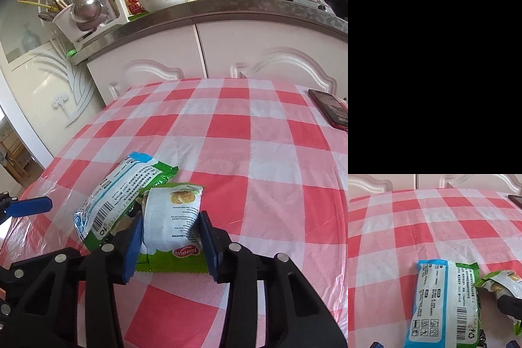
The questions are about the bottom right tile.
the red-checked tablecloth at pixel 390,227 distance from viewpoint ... 279 millimeters
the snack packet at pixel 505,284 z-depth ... 157 millimeters
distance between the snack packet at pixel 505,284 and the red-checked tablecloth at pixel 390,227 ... 207 millimeters
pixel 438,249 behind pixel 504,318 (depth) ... 75 millimeters
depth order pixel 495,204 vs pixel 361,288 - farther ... pixel 495,204
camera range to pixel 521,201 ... 394 millimeters
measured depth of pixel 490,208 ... 349 millimeters
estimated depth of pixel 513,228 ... 294 millimeters
